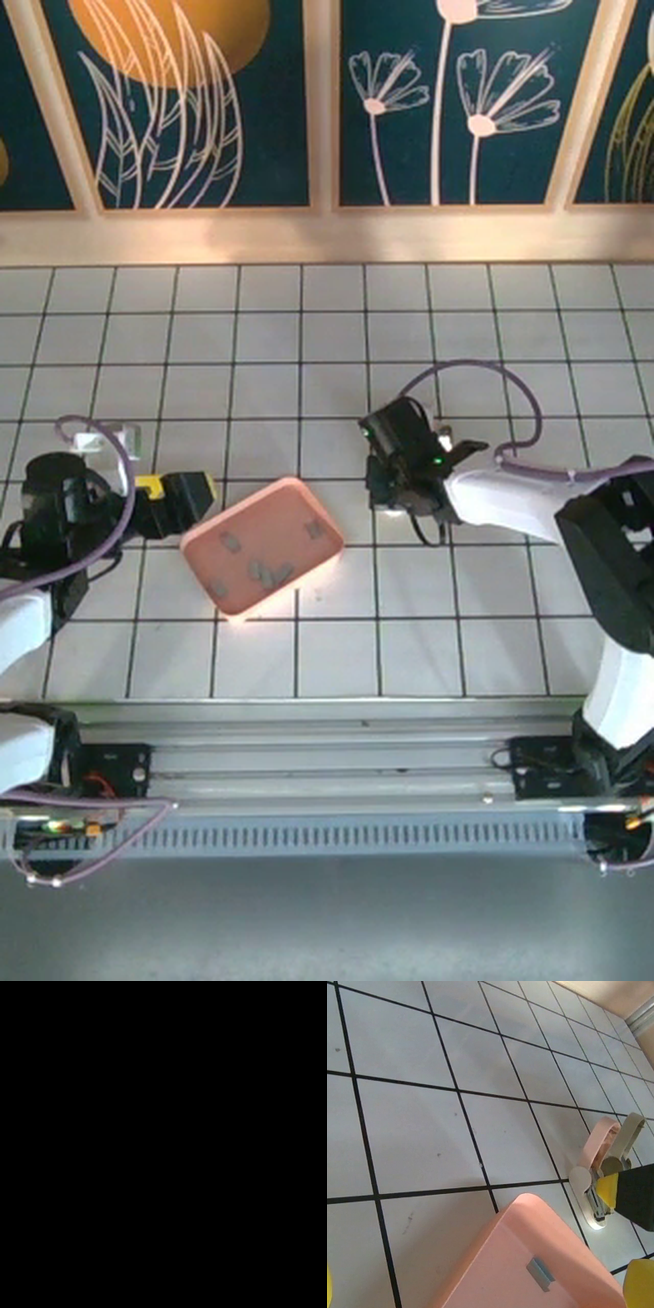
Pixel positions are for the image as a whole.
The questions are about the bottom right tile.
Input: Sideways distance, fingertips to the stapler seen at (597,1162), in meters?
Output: right: 0.128 meters
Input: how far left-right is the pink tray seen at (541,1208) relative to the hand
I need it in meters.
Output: right: 0.049 meters
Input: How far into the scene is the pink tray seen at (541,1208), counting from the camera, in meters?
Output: 0.244 meters
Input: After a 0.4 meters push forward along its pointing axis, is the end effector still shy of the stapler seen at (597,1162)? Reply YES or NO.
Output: NO
